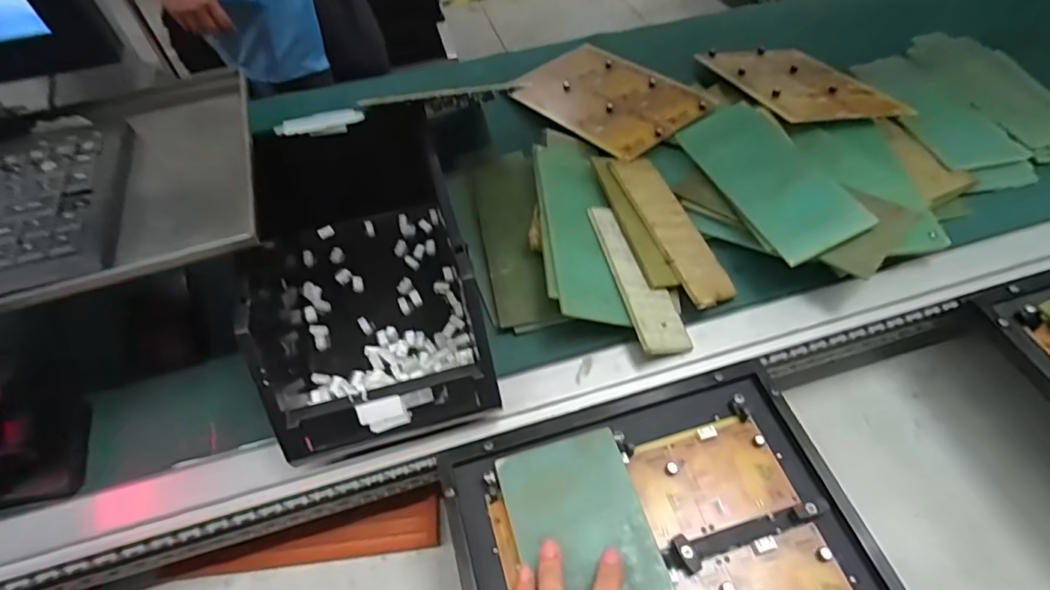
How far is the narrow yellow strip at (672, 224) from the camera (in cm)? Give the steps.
Endpoints: (631, 161), (719, 303)
Real size ≈ 15.6 cm
Apparent size = √((719 - 631)² + (303 - 161)²) = 167 px
Focal length ≈ 540 px
Distance = focal length · real size / apparent size = 540 · 15.6 / 167 = 50.4 cm
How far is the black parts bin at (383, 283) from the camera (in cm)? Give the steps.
Endpoints: (309, 137), (392, 443)
Real size ≈ 26.7 cm
Apparent size = √((392 - 309)² + (443 - 137)²) = 317 px
Distance = focal length · real size / apparent size = 540 · 26.7 / 317 = 45.5 cm
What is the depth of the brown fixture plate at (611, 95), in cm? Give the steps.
Endpoints: (510, 93), (714, 104)
Real size ≈ 23.1 cm
Apparent size = √((714 - 510)² + (104 - 93)²) = 204 px
Distance = focal length · real size / apparent size = 540 · 23.1 / 204 = 61.1 cm
